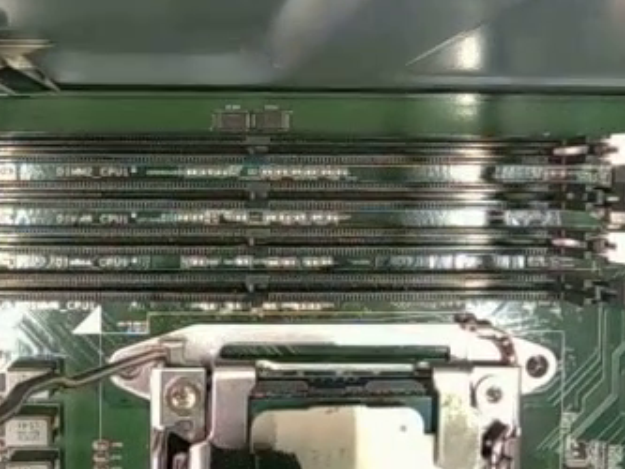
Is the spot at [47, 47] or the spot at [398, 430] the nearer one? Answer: The spot at [47, 47]
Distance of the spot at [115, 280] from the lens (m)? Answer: About 0.167 meters
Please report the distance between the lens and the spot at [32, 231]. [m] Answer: About 0.162 meters
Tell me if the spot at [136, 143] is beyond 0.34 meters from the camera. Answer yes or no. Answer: No
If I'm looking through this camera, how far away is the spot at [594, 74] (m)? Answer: About 0.167 meters
